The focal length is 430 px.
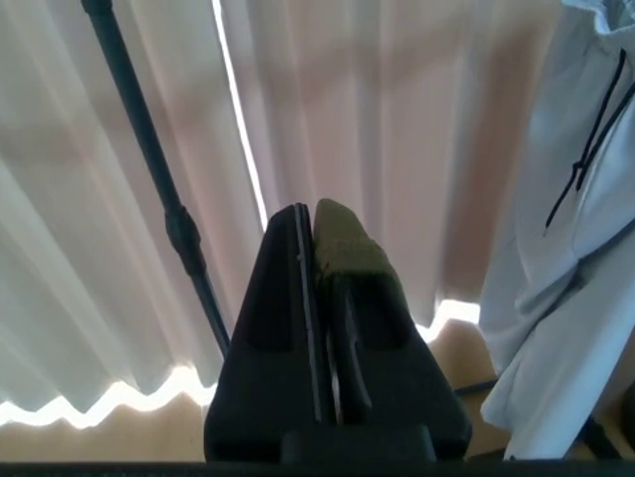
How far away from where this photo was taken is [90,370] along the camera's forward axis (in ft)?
3.51

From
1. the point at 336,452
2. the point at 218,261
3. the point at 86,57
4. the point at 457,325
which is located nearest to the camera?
the point at 336,452

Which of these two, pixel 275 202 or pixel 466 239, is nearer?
pixel 275 202

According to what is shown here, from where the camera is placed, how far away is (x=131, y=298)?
0.93 metres

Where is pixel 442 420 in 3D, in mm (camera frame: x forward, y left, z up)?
(77, -21, -32)

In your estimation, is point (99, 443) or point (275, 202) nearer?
point (275, 202)

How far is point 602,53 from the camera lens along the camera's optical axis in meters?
0.49

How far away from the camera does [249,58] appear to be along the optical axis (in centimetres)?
64.5

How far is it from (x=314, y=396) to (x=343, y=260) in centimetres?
3.9

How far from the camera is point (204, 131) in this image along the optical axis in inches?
28.13

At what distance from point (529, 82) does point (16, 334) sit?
1154 mm

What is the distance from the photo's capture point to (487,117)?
0.84 meters

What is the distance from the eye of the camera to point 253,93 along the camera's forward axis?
681 millimetres

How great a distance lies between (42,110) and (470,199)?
827 millimetres

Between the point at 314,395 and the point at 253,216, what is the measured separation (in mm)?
782

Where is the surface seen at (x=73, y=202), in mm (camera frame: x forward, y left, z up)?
(731, 440, 66)

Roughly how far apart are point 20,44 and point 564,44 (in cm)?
68.4

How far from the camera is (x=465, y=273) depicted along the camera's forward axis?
1148 millimetres

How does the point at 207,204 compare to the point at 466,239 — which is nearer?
the point at 207,204

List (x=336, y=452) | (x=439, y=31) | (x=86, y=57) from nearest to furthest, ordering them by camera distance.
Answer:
(x=336, y=452), (x=86, y=57), (x=439, y=31)

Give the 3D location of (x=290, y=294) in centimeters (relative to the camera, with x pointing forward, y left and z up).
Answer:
(10.3, 0.7, -1.3)

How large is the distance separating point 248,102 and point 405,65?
0.28 meters

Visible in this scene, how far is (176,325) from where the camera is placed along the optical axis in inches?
38.44
